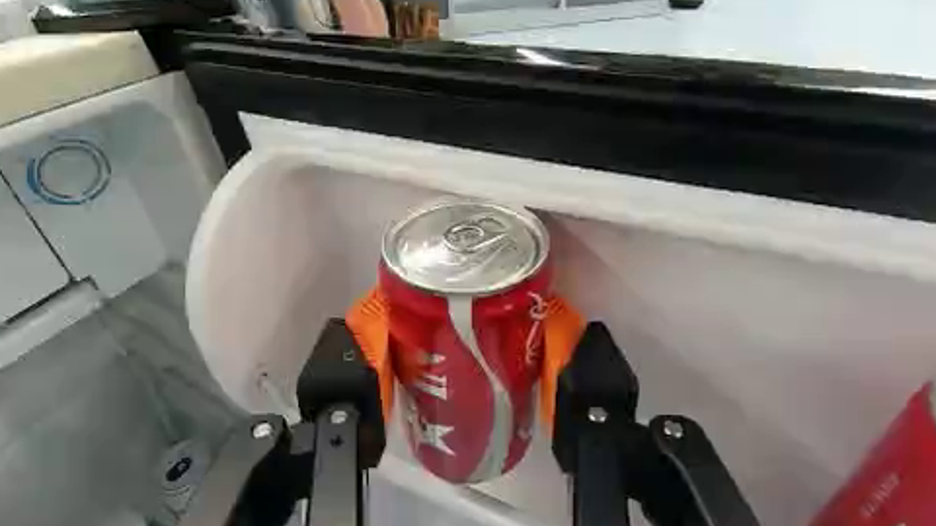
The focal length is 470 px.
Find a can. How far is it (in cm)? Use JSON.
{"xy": [463, 392], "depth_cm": 14.2}
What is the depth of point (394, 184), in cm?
19.2
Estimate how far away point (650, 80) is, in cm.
13.8
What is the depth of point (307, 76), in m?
0.186
